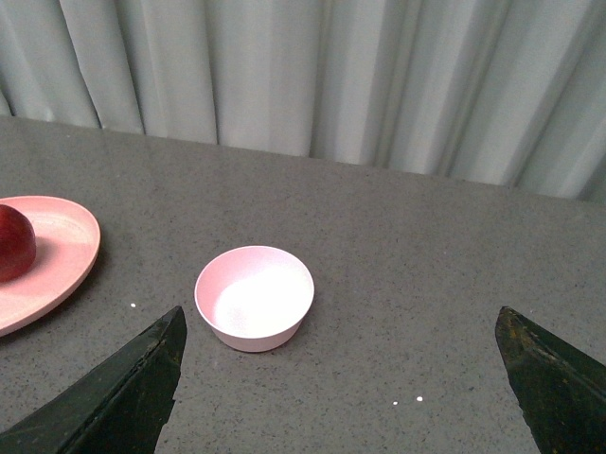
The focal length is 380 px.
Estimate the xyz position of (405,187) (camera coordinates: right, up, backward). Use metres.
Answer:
(0.173, 0.074, -0.640)

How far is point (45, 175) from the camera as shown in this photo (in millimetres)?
597

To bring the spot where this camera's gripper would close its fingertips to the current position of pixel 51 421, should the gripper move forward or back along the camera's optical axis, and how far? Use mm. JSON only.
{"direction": "back", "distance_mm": 38}

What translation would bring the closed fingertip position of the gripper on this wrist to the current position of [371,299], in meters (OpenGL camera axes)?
(0.072, -0.057, -0.341)

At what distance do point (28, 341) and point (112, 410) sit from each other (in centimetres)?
39.7

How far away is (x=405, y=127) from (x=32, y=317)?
60.3cm

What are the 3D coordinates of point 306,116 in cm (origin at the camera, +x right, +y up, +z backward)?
(0.5, 19.9, -65.3)

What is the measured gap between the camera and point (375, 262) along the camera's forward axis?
490 mm

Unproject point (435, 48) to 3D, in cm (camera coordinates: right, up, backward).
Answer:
(20.2, 28.2, -57.5)

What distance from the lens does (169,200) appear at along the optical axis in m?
0.567

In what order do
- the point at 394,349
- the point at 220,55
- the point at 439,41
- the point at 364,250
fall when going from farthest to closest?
the point at 220,55
the point at 439,41
the point at 364,250
the point at 394,349

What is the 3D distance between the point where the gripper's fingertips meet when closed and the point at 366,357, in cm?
30.7

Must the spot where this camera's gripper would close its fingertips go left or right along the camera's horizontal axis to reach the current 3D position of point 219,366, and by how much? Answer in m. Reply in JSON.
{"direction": "left", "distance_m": 0.090}

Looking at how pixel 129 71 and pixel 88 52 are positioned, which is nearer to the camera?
pixel 88 52

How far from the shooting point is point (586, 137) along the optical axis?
60.2 cm

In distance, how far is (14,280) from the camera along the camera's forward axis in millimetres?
425

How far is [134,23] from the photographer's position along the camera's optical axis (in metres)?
0.597

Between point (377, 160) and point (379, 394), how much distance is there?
46.9 centimetres

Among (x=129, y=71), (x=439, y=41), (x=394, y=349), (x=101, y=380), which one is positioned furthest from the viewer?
(x=129, y=71)

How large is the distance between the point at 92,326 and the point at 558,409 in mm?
420

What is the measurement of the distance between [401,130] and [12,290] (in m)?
0.613

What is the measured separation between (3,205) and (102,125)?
0.360m

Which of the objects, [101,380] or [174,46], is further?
[174,46]

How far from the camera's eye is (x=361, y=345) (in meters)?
0.393

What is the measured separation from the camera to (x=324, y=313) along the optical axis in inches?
16.65

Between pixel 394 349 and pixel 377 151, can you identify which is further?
pixel 377 151

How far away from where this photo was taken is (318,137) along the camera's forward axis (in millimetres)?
697
